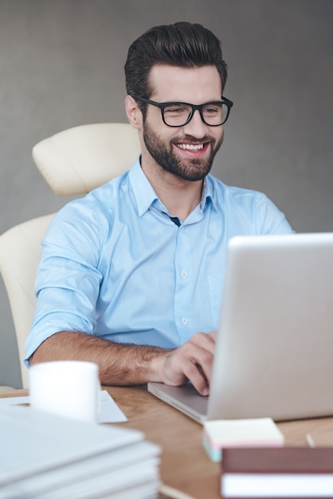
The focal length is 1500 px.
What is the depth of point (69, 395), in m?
1.60
